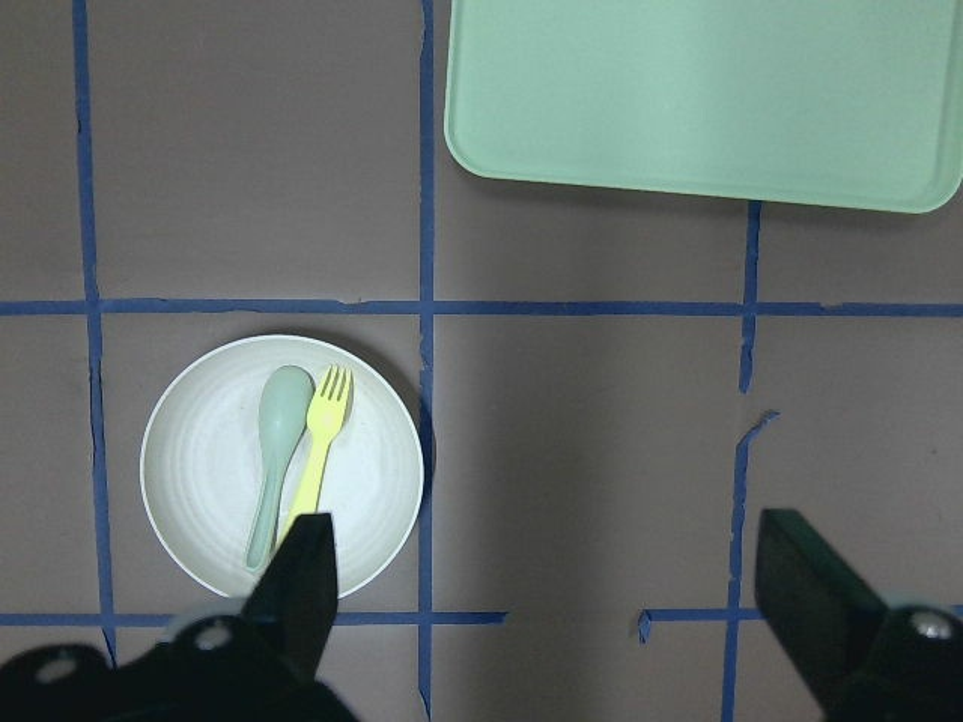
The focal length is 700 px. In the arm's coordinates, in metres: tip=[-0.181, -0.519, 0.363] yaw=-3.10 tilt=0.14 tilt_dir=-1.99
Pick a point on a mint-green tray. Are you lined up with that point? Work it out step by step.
Mint-green tray: pixel (793, 101)
Spot straight below the gripper: (490, 373)
Offset right in the image: about 0.216 m
Offset up in the image: about 0.188 m
Image right, in the arm's axes = (cos(yaw), sin(yaw)) = (cos(-3.10), sin(-3.10)) = (-0.999, -0.042)
Image up, in the arm's axes = (-sin(yaw), cos(yaw)) = (0.042, -0.999)
Move = offset right * image right + offset up * image up = 0.216 * (-0.999, -0.042) + 0.188 * (0.042, -0.999) = (-0.208, -0.197) m
Target = tip + move = (-0.181, -0.519) + (-0.208, -0.197) = (-0.389, -0.716) m
Distance to move = sqrt((-0.208)^2 + (-0.197)^2) = 0.286 m
Lined up (within 0.02 m)? 0.286 >= 0.02, so no
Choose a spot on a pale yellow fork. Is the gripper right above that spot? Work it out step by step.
Pale yellow fork: pixel (328, 402)
Spot straight below the gripper: (490, 373)
Offset right in the image: about -0.115 m
Offset up in the image: about -0.016 m
Image right, in the arm's axes = (cos(yaw), sin(yaw)) = (cos(-3.10), sin(-3.10)) = (-0.999, -0.042)
Image up, in the arm's axes = (-sin(yaw), cos(yaw)) = (0.042, -0.999)
Move = offset right * image right + offset up * image up = -0.115 * (-0.999, -0.042) + (-0.016) * (0.042, -0.999) = (0.114, 0.021) m
Target = tip + move = (-0.181, -0.519) + (0.114, 0.021) = (-0.067, -0.498) m
Distance to move = sqrt(0.114^2 + 0.021^2) = 0.116 m
Lined up (within 0.02 m)? 0.116 >= 0.02, so no
